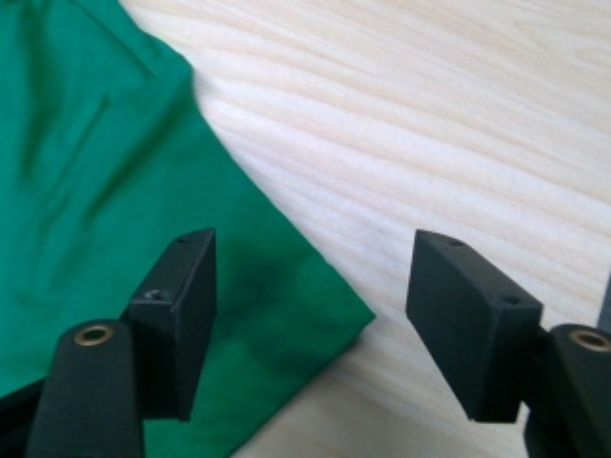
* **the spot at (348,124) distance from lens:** 0.15 meters
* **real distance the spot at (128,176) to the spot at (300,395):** 0.09 meters
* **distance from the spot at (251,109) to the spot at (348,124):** 0.04 meters
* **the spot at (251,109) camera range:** 0.15 meters
